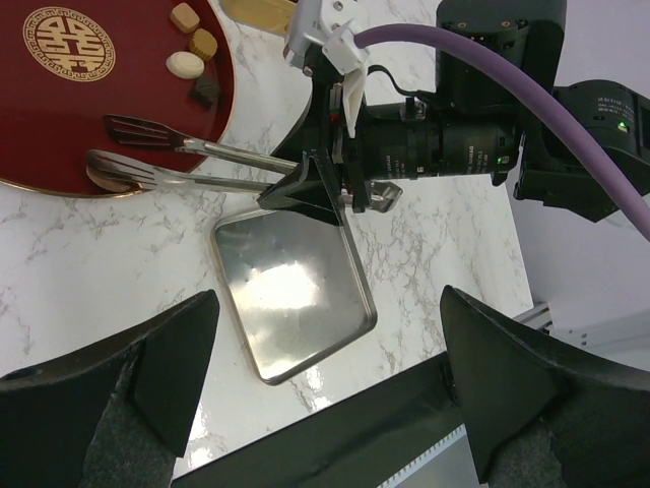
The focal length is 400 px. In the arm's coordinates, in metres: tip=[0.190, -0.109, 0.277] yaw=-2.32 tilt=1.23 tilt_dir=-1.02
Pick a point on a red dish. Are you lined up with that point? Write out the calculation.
Red dish: at (61, 122)
Where the gripper would land if it went straight down: (148, 328)
Offset right in the image ≈ -0.091 m
Offset up in the image ≈ 0.172 m
Image right, in the arm's axes = (cos(yaw), sin(yaw)) = (cos(-2.32), sin(-2.32)) = (-0.681, -0.732)
Image up, in the arm's axes = (-sin(yaw), cos(yaw)) = (0.732, -0.681)
Move = offset right × image right + offset up × image up = -0.091 × (-0.681, -0.732) + 0.172 × (0.732, -0.681) = (0.188, -0.051) m
Target = tip + move = (0.190, -0.109) + (0.188, -0.051) = (0.378, -0.160) m
Length of the move = √(0.188² + (-0.051)²) = 0.195 m
Lined up (within 0.02 m)? 0.195 ≥ 0.02, so no
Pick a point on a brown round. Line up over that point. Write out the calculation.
Brown round: at (205, 43)
Where the gripper would land if it went straight down: (148, 328)
Offset right in the image ≈ 0.020 m
Offset up in the image ≈ 0.300 m
Image right, in the arm's axes = (cos(yaw), sin(yaw)) = (cos(-2.32), sin(-2.32)) = (-0.681, -0.732)
Image up, in the arm's axes = (-sin(yaw), cos(yaw)) = (0.732, -0.681)
Move = offset right × image right + offset up × image up = 0.020 × (-0.681, -0.732) + 0.300 × (0.732, -0.681) = (0.206, -0.219) m
Target = tip + move = (0.190, -0.109) + (0.206, -0.219) = (0.396, -0.328) m
Length of the move = √(0.206² + (-0.219)²) = 0.301 m
Lined up before moving (within 0.02 m)? 0.301 ≥ 0.02, so no
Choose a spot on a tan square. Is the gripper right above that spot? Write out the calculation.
Tan square: at (185, 16)
Where the gripper would land if it went straight down: (148, 328)
Offset right in the image ≈ -0.002 m
Offset up in the image ≈ 0.328 m
Image right, in the arm's axes = (cos(yaw), sin(yaw)) = (cos(-2.32), sin(-2.32)) = (-0.681, -0.732)
Image up, in the arm's axes = (-sin(yaw), cos(yaw)) = (0.732, -0.681)
Move = offset right × image right + offset up × image up = -0.002 × (-0.681, -0.732) + 0.328 × (0.732, -0.681) = (0.241, -0.222) m
Target = tip + move = (0.190, -0.109) + (0.241, -0.222) = (0.431, -0.331) m
Length of the move = √(0.241² + (-0.222)²) = 0.328 m
Lined up (within 0.02 m)? 0.328 ≥ 0.02, so no
